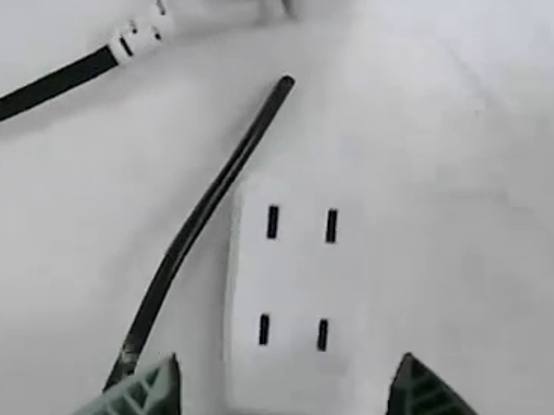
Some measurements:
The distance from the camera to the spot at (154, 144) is 14 centimeters.
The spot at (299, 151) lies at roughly 14 centimeters from the camera.
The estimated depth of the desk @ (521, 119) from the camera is 15 centimeters.
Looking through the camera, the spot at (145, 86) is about 14 centimeters away.
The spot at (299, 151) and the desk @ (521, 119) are 4 centimeters apart.
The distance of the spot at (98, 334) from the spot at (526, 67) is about 10 centimeters.
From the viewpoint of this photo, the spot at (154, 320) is 15 centimeters away.
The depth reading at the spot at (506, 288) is 15 centimeters.
